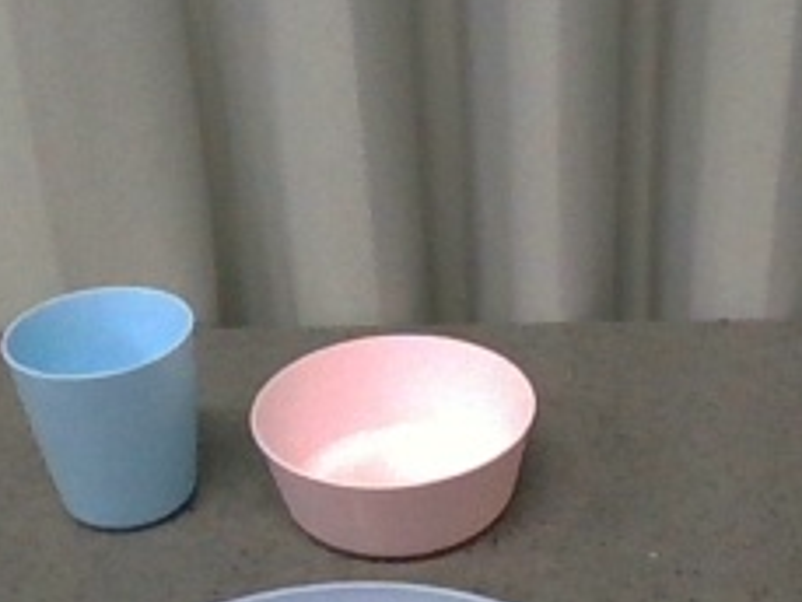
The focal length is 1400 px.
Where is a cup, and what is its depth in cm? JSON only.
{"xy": [127, 411], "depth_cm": 55.6}
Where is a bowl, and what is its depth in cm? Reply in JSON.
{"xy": [393, 439], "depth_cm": 63.7}
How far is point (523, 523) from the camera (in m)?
0.588
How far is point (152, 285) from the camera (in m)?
0.745
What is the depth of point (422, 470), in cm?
61.8
